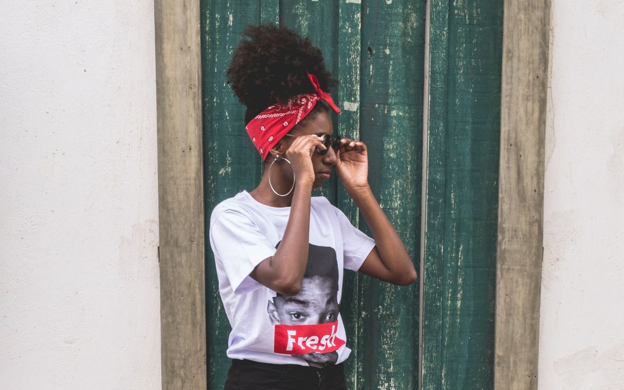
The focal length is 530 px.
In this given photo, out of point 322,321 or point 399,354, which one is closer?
point 322,321

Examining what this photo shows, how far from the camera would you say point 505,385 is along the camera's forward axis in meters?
2.27

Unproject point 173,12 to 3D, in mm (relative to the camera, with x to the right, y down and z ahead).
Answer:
(-561, -738, 2137)

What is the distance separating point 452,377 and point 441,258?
53 centimetres

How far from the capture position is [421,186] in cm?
234

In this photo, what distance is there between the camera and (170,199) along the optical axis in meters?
2.14

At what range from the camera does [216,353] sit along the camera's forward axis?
2262mm

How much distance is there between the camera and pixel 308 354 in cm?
177

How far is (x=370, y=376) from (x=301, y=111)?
1.25 meters

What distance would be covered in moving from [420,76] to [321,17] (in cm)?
50

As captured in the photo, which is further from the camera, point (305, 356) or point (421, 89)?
point (421, 89)

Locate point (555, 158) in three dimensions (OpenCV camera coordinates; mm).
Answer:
(1046, -157, 2270)

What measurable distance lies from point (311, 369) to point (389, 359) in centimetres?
65

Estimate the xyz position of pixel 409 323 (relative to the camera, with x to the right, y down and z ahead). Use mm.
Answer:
(435, 571, 2348)

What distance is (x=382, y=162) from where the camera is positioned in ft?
7.59

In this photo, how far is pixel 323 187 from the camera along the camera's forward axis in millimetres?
2289

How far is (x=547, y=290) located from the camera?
2.28 metres

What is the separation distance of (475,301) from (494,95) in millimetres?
907

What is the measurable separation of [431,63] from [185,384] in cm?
171

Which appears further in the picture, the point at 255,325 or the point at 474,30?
the point at 474,30

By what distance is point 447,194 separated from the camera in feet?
7.61
